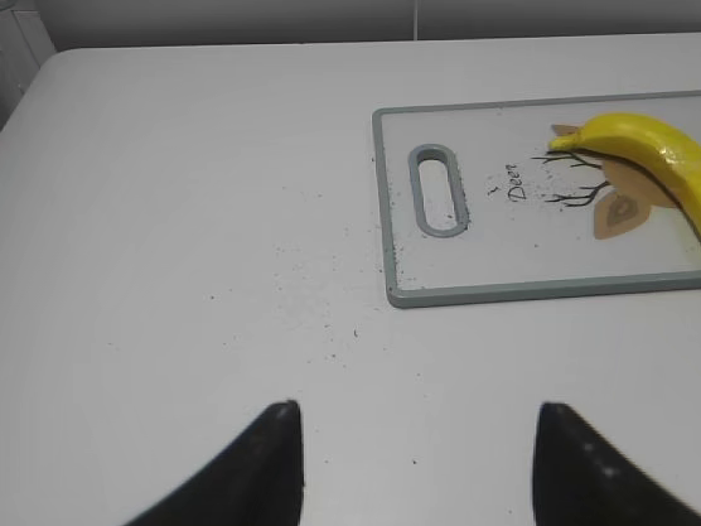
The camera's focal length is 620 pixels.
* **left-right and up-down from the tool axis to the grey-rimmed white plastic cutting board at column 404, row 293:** left: 1 cm, down: 8 cm
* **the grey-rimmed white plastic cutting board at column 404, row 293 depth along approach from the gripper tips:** 30 cm
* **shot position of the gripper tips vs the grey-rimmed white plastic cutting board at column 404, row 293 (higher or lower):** lower
